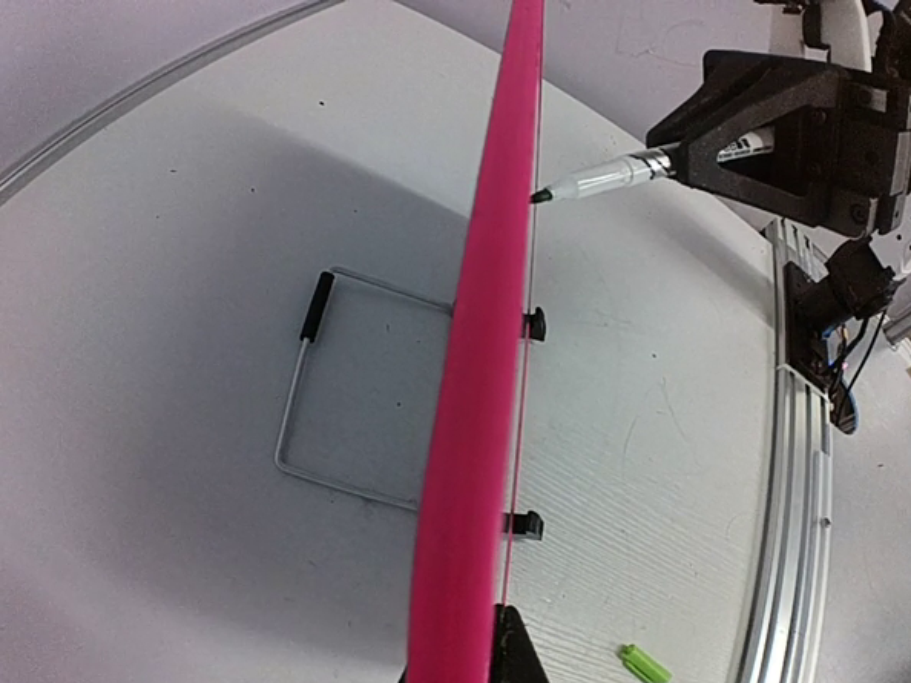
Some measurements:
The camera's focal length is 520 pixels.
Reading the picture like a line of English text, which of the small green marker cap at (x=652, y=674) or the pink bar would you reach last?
the small green marker cap
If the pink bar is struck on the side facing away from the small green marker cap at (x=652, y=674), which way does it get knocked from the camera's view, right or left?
right
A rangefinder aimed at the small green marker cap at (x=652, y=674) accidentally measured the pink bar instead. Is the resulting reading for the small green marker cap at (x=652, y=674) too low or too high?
too low
